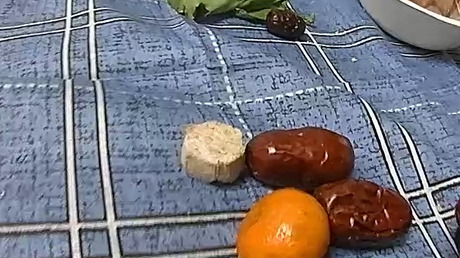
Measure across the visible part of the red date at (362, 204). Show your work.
Physical size ~ 2.7 cm
Endpoints: (362, 180), (362, 247)
Apparent size = 247 - 180 = 67 px
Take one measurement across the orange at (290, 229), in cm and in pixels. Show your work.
Physical size ~ 3.1 cm
Endpoints: (239, 227), (329, 232)
Apparent size = sqrt((329 - 239)**2 + (232 - 227)**2) = 90 px
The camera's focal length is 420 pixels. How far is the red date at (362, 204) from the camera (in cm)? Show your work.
Depth = focal length * physical size / apparent size = 420 * 2.7 / 67 = 16.9 cm
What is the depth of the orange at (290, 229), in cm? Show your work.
Depth = focal length * physical size / apparent size = 420 * 3.1 / 90 = 14.5 cm
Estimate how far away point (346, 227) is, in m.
0.16
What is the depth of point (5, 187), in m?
0.14
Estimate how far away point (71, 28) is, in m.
0.22
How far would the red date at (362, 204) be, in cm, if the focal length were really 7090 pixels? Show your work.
Depth = focal length * physical size / apparent size = 7090 * 2.7 / 67 = 285.7 cm
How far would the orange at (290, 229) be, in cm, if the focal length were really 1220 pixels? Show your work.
Depth = focal length * physical size / apparent size = 1220 * 3.1 / 90 = 42.0 cm
